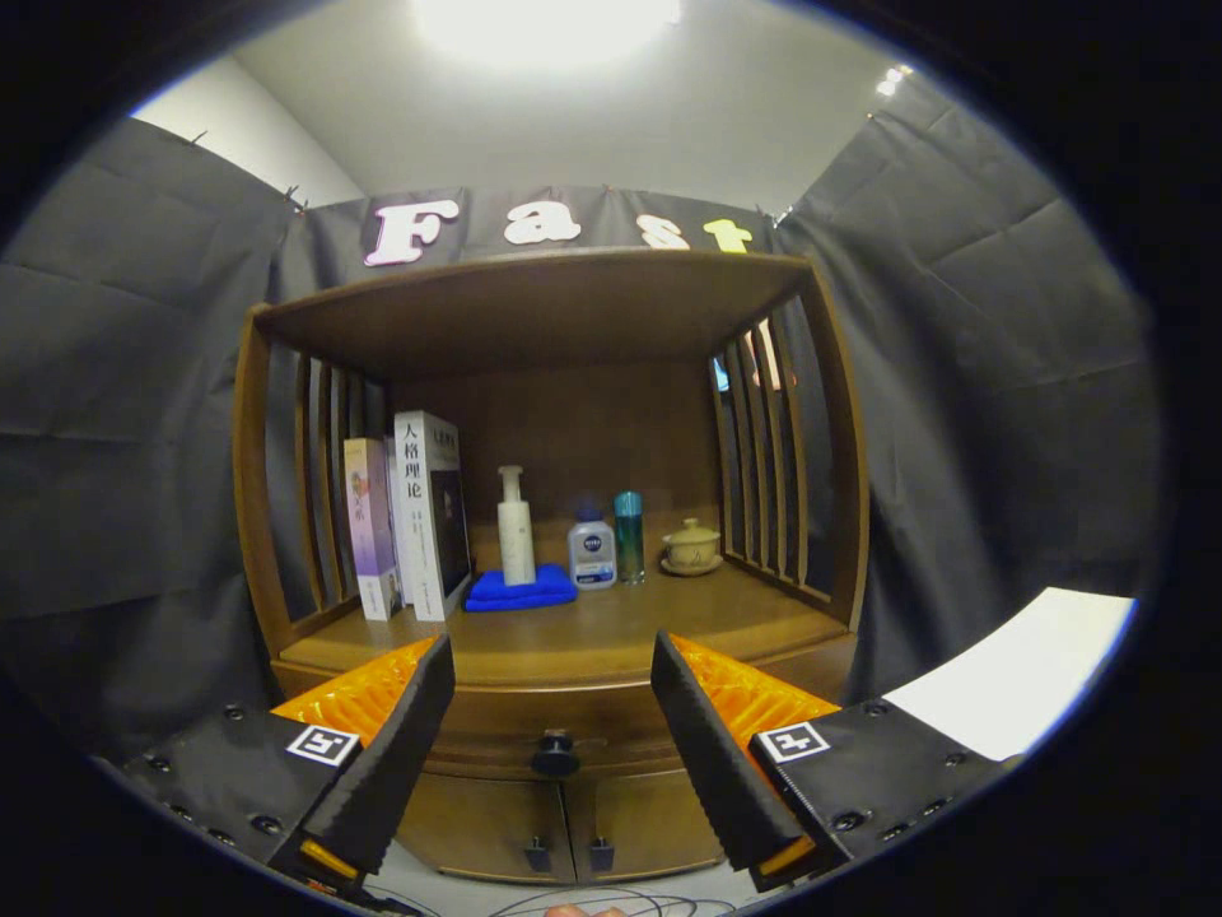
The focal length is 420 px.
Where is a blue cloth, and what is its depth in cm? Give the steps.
Location: (494, 596)
Edges: (468, 595), (570, 581)
Apparent size = √((570 - 468)² + (595 - 581)²) = 103 px
Physical size ≈ 12.6 cm
Distance = focal length × physical size / apparent size = 420 × 12.6 / 103 = 51.4 cm
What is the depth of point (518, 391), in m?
0.660
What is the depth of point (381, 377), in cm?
58.9
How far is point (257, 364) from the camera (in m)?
0.324
